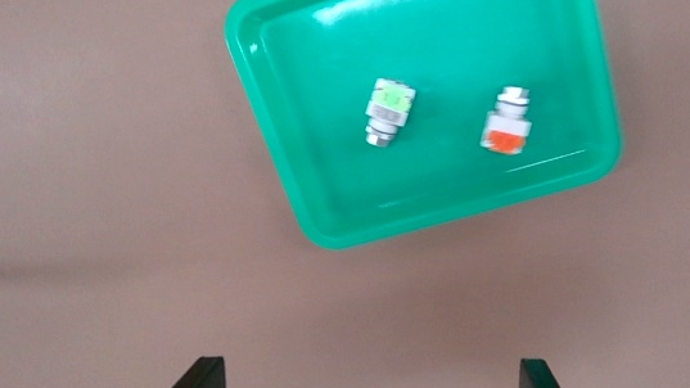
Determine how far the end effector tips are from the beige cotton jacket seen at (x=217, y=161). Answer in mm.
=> no beige cotton jacket in view
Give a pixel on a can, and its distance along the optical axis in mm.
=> not visible
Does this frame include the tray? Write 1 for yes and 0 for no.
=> 1
